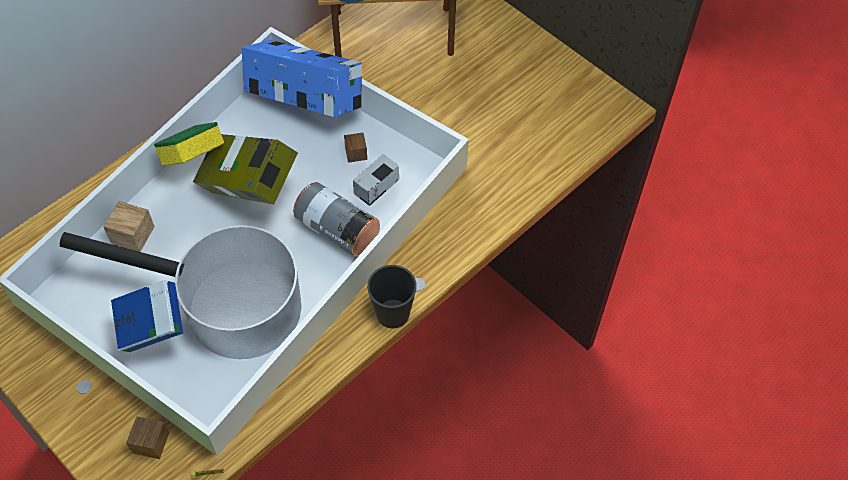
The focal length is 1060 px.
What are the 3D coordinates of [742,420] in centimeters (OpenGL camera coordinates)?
(73.2, -41.5, -242.6)

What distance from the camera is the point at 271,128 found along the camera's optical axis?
68.37 inches

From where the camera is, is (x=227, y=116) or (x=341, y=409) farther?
(x=341, y=409)

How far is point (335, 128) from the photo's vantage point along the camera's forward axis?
5.701ft

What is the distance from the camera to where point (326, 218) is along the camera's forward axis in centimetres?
157.3

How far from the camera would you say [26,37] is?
158.7 centimetres

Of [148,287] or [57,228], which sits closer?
[148,287]

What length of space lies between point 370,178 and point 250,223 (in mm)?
199

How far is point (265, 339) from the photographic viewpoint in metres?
1.481

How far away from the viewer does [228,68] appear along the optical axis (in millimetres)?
1710

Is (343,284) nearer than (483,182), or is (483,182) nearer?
(343,284)

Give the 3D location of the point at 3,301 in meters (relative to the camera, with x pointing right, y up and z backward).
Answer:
(-0.623, -0.091, -1.565)

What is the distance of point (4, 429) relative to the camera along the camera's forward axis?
2402 mm

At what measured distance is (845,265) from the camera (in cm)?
264.9

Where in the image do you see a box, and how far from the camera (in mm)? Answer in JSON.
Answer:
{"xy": [246, 168], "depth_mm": 1549}

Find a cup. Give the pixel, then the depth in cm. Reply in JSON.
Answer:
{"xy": [392, 292], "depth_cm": 155.3}

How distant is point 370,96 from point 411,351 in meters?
0.949

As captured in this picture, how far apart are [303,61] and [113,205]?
368mm

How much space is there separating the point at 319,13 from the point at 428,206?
0.630 meters
